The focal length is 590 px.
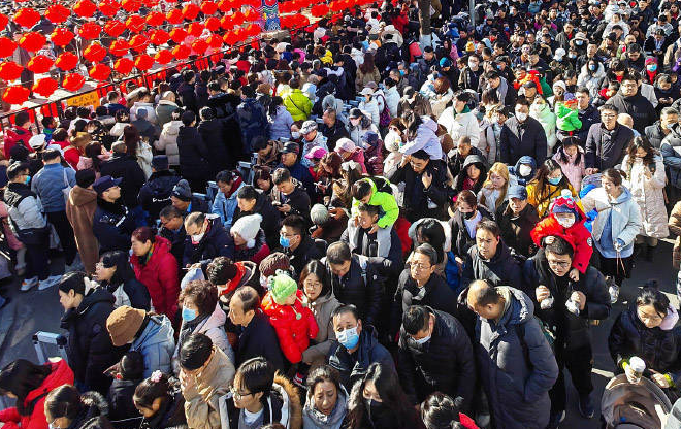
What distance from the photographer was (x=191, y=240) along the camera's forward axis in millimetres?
5135

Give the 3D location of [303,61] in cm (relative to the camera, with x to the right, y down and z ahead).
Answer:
(-73, -300, 1140)

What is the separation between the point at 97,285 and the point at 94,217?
1.80 metres

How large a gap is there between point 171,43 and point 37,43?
9633mm

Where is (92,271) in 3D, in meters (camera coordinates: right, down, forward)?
(-2.84, 0.65, 6.55)

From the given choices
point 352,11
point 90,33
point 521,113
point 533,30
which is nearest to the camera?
point 521,113

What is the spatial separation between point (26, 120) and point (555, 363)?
33.0ft

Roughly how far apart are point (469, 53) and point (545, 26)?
3.42 meters

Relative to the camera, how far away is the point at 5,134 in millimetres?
8982

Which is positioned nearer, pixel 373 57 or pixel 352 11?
pixel 373 57

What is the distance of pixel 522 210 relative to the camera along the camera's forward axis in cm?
539

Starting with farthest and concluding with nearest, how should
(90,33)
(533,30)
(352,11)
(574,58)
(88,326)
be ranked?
(352,11) → (533,30) → (574,58) → (90,33) → (88,326)

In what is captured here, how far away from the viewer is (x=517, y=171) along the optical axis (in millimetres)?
5937

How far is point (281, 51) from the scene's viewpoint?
42.5 feet

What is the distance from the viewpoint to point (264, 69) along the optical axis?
11.4m

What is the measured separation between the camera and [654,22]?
14.6 m

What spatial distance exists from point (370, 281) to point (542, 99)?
4.63 meters

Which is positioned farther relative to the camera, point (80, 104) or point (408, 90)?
point (80, 104)

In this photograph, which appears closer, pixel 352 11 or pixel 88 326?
pixel 88 326

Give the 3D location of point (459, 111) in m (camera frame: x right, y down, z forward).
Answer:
(1.50, -1.32, 7.65)

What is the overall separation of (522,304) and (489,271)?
85 centimetres

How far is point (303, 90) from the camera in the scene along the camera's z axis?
923 cm

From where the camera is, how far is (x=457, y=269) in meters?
4.80
